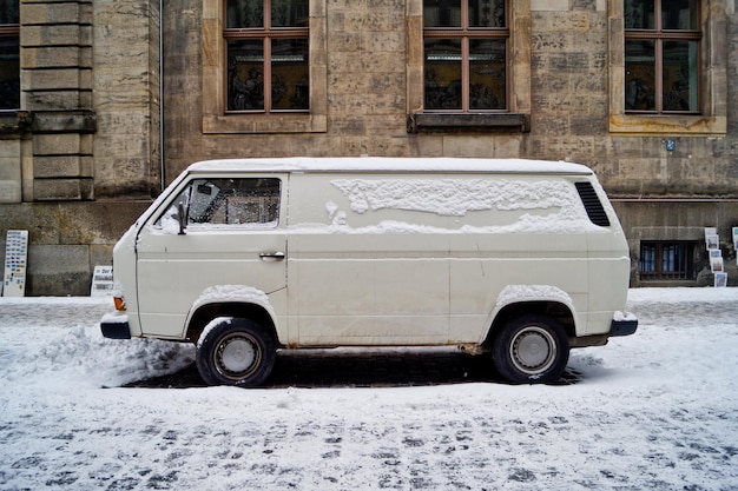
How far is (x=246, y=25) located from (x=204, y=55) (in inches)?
49.1

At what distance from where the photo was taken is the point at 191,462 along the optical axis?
11.5 ft

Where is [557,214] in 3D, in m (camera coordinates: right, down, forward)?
(1.86, -0.30, 5.35)

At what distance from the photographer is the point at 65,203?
11.4m

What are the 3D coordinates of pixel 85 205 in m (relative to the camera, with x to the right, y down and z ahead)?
(-5.98, -0.84, 11.38)

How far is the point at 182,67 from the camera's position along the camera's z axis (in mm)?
11664

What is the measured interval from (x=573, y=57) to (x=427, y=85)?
3.15 m

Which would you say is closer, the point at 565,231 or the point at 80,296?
the point at 565,231

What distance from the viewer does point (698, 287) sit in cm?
1142

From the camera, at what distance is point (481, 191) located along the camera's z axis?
536cm

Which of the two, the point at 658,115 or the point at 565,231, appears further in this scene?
the point at 658,115

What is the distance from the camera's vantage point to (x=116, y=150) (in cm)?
1137

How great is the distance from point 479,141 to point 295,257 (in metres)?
7.45

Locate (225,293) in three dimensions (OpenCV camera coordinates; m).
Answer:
(-1.36, 0.46, 5.13)

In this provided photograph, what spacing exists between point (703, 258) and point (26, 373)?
1227cm

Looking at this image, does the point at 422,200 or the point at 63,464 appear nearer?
the point at 63,464

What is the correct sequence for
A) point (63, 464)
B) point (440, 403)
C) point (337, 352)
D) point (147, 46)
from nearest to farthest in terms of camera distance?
point (63, 464), point (440, 403), point (337, 352), point (147, 46)

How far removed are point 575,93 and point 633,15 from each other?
2.48 m

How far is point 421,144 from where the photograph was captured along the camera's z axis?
454 inches

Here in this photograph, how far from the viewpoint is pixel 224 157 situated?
1158cm

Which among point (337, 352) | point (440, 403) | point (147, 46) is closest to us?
point (440, 403)

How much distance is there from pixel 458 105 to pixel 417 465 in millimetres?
9786

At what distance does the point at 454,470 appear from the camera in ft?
11.1
